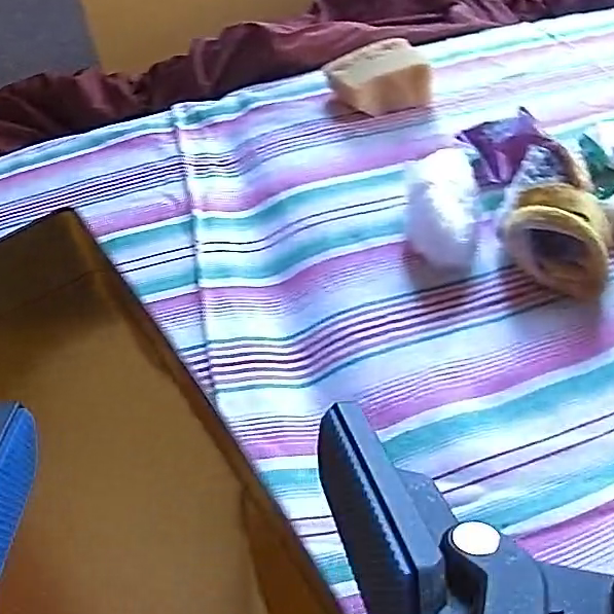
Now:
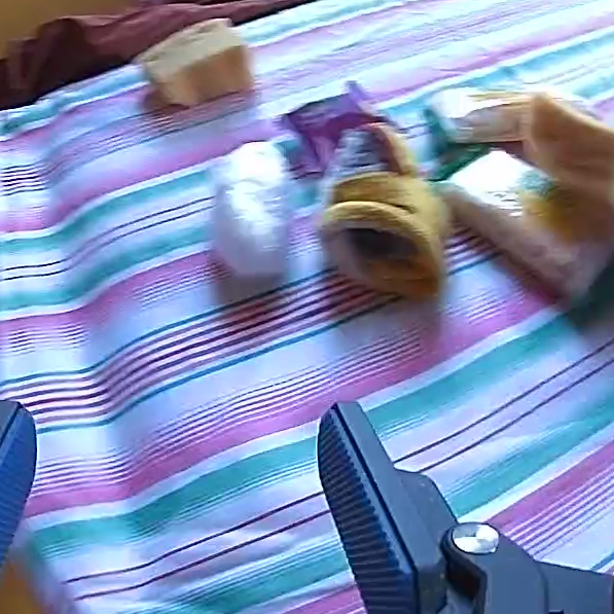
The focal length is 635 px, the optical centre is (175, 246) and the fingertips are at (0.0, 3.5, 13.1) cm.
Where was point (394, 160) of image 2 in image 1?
[571, 175]
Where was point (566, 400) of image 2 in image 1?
out of view
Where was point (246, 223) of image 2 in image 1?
[445, 217]
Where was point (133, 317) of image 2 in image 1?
[332, 294]
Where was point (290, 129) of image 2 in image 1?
[469, 143]
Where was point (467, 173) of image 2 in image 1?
out of view
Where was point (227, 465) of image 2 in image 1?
[423, 425]
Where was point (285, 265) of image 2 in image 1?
[472, 259]
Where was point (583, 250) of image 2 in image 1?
out of view
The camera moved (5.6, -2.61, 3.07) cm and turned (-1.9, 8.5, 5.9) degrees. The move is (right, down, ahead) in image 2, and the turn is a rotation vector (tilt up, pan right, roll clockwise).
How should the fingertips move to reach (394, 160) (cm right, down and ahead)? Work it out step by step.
Match in image 1: (571, 175)
Lens distortion: too large to triangulate
Depth by eye ≈ 27.0 cm
Right of the camera ≈ 9.8 cm
Down from the camera ≈ -3.8 cm
From the fingertips = (right, down, depth) - fingertips = (9.8, -3.8, 27.0) - (0.0, 3.5, 13.1) = (9.8, -7.3, 13.9) cm
Would closing now pinch that exact spot? no
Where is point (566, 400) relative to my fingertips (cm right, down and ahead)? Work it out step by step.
Match in image 1: out of view, so can't triangulate
Depth by eye ≈ 21.7 cm
Right of the camera ≈ 15.9 cm
Down from the camera ≈ 6.3 cm
From the fingertips = (right, down, depth) - fingertips = (15.9, 6.3, 21.7) - (0.0, 3.5, 13.1) = (15.9, 2.8, 8.6) cm
Would closing now pinch that exact spot? no
